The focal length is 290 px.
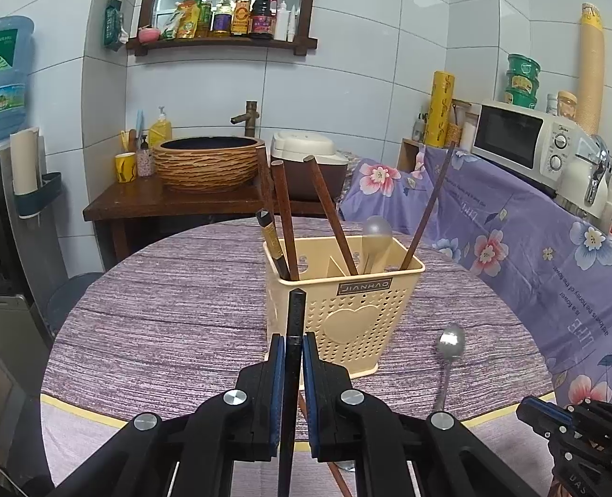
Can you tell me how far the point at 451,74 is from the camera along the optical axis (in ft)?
3.24

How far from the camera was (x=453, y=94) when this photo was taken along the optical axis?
1.15 metres

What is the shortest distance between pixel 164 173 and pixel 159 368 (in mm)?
679

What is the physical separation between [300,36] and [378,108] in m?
0.50

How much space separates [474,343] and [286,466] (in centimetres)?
38.4

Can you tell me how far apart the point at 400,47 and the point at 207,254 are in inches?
51.21

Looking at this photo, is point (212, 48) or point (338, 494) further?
point (212, 48)

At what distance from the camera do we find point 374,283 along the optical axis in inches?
9.64

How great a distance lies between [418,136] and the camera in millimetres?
1277

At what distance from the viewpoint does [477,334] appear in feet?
1.30

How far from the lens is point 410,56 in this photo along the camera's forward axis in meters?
1.13

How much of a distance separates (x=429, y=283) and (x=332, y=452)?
517mm

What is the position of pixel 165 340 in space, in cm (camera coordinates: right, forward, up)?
(-18.1, 33.0, -11.7)

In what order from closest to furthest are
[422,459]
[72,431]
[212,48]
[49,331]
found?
[422,459] → [72,431] → [49,331] → [212,48]

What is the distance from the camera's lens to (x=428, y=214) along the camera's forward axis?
0.864ft

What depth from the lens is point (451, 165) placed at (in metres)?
1.02

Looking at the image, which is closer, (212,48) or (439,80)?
(212,48)

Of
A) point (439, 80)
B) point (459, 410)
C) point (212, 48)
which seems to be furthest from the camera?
point (439, 80)

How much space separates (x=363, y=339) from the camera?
11.39 inches

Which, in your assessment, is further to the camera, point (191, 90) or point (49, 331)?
point (191, 90)

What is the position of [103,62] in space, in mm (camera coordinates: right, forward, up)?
(-673, 656, 655)

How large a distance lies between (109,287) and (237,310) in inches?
8.99

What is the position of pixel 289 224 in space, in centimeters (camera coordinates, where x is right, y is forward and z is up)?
(-1.1, 19.1, 1.6)
